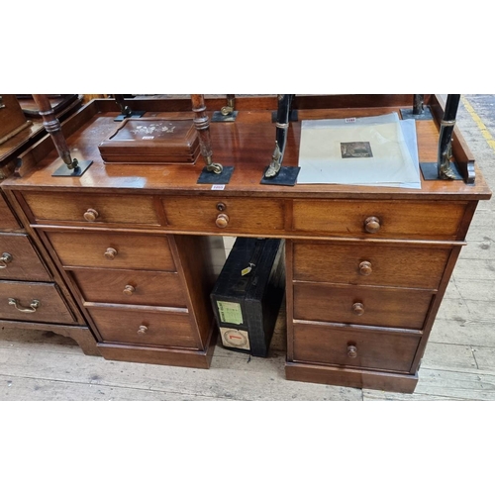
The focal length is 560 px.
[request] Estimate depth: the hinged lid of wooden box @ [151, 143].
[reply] Estimated at 5.3 feet.
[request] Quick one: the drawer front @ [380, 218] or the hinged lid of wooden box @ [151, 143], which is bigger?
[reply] That would be the drawer front.
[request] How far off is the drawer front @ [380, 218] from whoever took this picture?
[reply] Its depth is about 4.9 feet.
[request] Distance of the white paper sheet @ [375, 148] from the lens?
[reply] Estimated at 5.2 feet.
